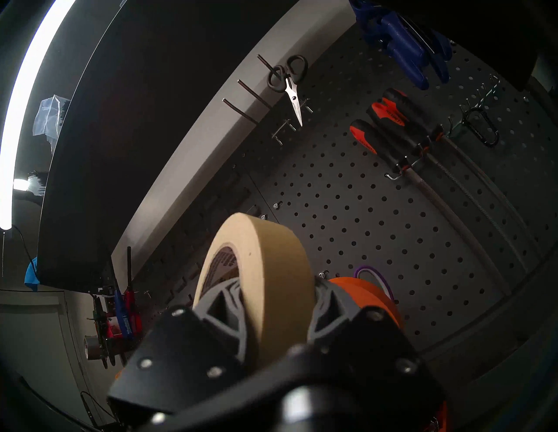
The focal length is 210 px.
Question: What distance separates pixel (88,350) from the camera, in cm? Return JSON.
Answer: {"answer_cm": 59.4}

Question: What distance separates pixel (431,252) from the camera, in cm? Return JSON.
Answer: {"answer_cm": 26.0}

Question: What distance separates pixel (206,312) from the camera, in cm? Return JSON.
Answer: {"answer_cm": 8.3}

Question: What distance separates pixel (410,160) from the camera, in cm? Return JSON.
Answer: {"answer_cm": 26.8}

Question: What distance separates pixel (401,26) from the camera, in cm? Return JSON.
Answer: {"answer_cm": 20.3}

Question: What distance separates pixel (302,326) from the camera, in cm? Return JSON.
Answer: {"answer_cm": 8.4}

